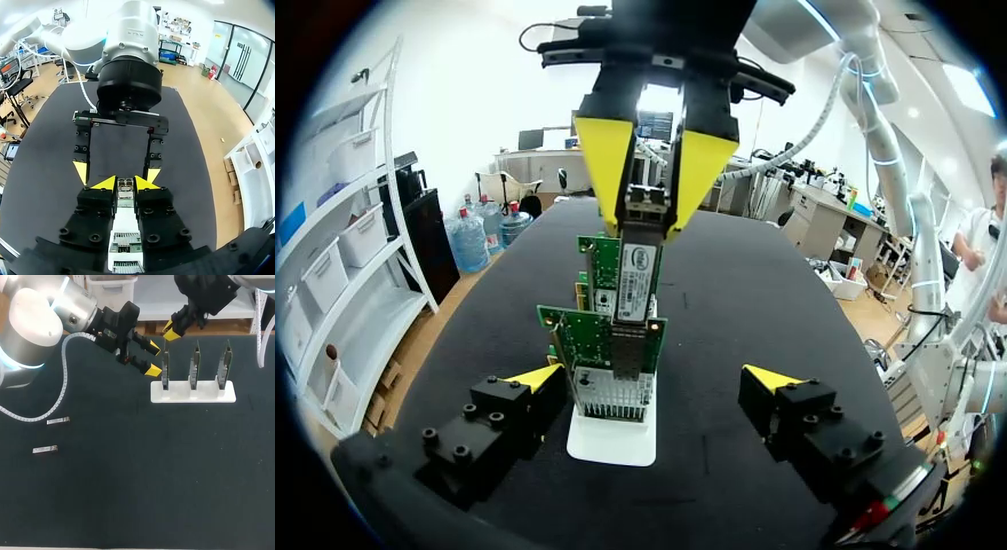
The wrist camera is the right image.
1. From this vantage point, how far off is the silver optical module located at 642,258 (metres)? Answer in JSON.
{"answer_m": 0.09}
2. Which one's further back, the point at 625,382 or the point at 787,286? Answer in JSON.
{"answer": "point at 787,286"}
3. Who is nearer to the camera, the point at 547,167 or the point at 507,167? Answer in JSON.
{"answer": "point at 507,167"}
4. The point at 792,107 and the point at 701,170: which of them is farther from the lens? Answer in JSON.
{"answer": "point at 792,107"}
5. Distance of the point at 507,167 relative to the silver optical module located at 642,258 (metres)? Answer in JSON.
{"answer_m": 3.13}
